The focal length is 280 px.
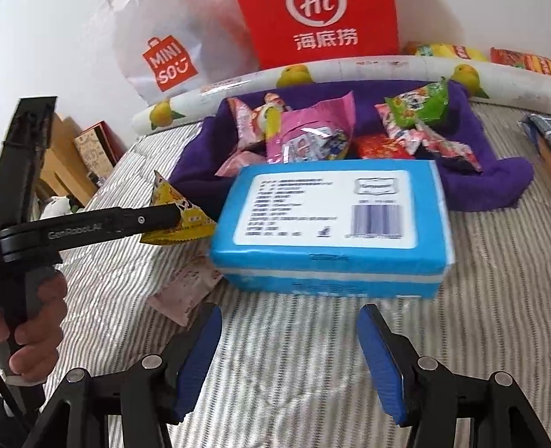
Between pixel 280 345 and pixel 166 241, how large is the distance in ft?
0.402

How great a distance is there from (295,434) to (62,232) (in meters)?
0.187

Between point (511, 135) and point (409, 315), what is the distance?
0.297 meters

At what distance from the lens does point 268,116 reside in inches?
11.33

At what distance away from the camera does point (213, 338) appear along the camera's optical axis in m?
0.101

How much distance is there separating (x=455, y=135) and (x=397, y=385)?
0.292 meters

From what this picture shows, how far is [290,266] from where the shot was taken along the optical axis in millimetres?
170

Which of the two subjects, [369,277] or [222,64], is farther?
[222,64]

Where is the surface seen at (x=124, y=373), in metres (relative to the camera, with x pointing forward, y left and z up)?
(0.070, 0.051, -0.048)

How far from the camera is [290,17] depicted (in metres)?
0.323

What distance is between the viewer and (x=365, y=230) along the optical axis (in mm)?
155

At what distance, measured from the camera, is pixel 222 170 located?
0.286m

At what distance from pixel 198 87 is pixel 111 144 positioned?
1.664 feet

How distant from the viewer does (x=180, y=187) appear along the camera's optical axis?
26.9 cm

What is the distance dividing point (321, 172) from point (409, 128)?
0.436ft

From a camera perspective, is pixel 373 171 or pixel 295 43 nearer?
pixel 373 171

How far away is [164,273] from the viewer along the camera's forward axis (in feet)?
0.848

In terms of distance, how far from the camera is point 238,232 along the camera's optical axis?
183 mm

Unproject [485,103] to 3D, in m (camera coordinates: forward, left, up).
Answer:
(0.299, -0.316, 0.191)

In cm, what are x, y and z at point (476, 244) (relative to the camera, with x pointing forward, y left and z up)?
(18.4, -16.6, -1.5)

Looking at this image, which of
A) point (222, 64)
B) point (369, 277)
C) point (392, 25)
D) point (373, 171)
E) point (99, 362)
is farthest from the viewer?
point (222, 64)

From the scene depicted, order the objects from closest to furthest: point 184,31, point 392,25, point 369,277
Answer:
point 369,277 → point 392,25 → point 184,31

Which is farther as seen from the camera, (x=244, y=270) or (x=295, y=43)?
(x=295, y=43)
